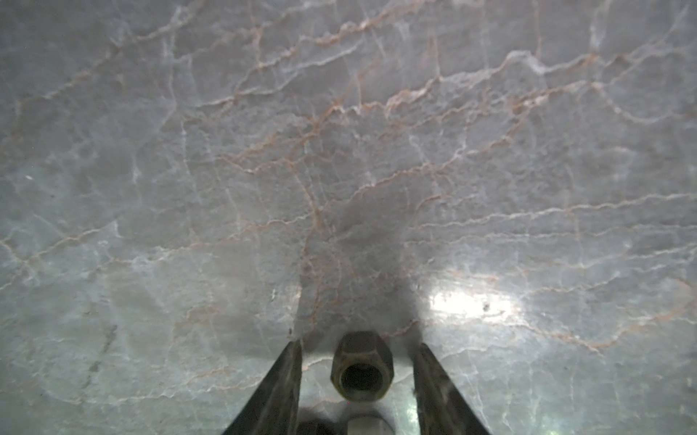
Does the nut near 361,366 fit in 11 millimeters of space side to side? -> no
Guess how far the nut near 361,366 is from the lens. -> around 3.5 inches
